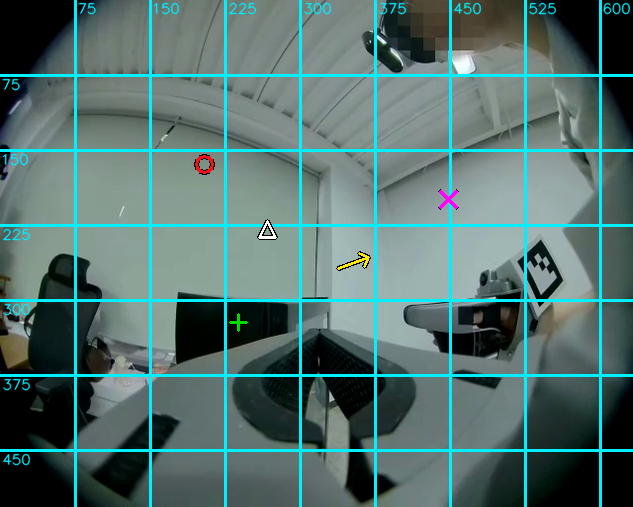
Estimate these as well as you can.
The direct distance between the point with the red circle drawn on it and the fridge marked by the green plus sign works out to 1.5 meters.
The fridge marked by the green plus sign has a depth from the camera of 0.3 meters.
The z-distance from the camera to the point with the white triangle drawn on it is 1.3 meters.
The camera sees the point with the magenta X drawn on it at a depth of 1.4 meters.
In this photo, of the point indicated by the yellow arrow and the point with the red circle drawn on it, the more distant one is the point indicated by the yellow arrow.
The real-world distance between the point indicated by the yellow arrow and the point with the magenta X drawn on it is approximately 1.3 meters.
